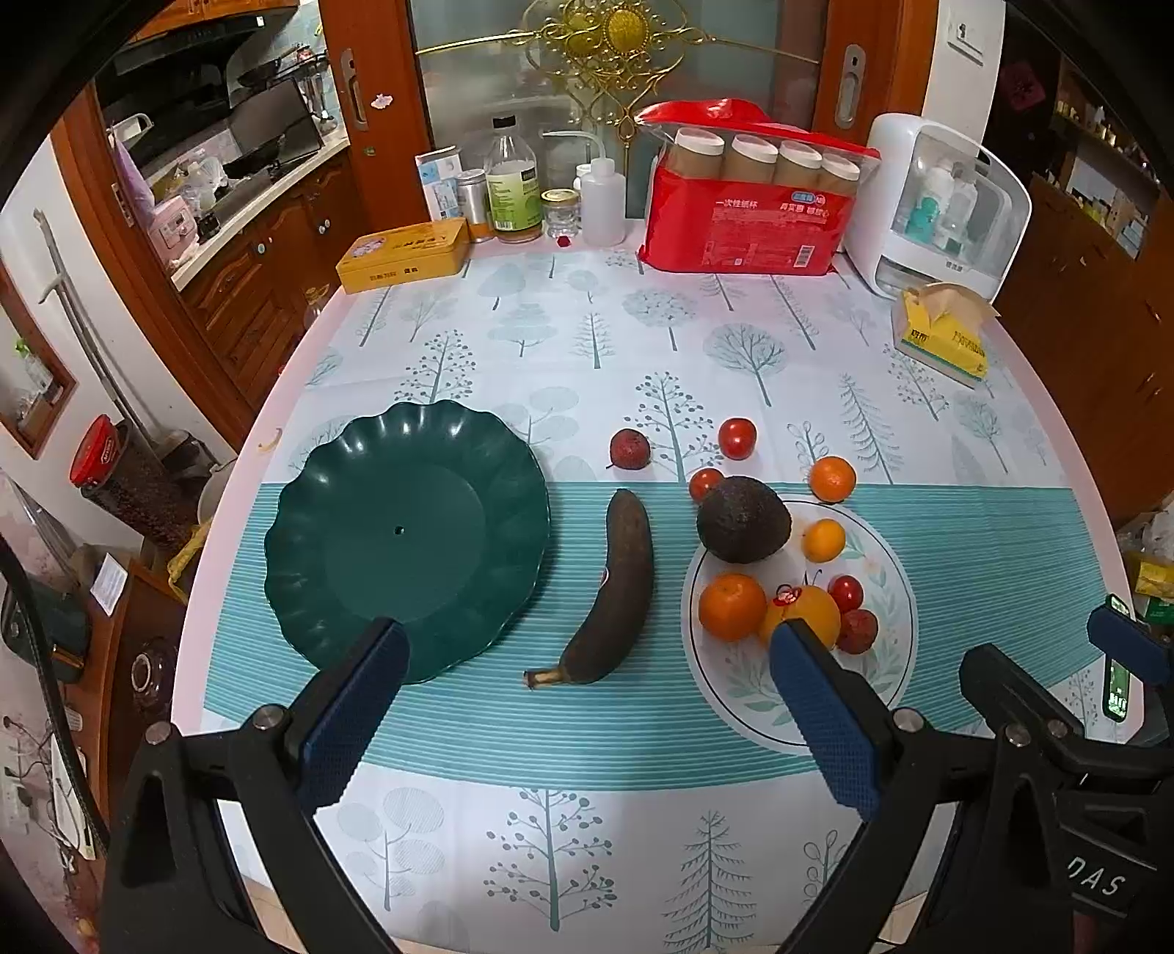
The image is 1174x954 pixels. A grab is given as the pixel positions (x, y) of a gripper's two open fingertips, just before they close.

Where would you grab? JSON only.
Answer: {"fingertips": [[597, 454], [661, 460]]}

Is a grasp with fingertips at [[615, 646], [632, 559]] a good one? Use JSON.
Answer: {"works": false, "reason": "too_narrow"}

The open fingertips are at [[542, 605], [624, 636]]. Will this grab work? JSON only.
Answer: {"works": false, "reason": "finger_hits_object"}

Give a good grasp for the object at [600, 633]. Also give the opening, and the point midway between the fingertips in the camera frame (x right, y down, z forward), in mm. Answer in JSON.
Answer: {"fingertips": [[583, 588], [663, 623]], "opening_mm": 58, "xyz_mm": [25, 72, 293]}

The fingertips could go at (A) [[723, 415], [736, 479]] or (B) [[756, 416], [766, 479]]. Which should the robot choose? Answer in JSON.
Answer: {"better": "A", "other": "slips"}

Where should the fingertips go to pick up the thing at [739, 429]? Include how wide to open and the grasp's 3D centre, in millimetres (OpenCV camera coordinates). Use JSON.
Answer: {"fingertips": [[705, 433], [762, 456]], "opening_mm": 53, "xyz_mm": [124, -44, 361]}

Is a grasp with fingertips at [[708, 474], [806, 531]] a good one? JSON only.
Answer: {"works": false, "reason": "slips"}

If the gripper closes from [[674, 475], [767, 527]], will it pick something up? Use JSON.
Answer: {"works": false, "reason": "finger_hits_object"}

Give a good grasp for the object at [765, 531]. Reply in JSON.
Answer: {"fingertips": [[688, 500], [792, 562]]}

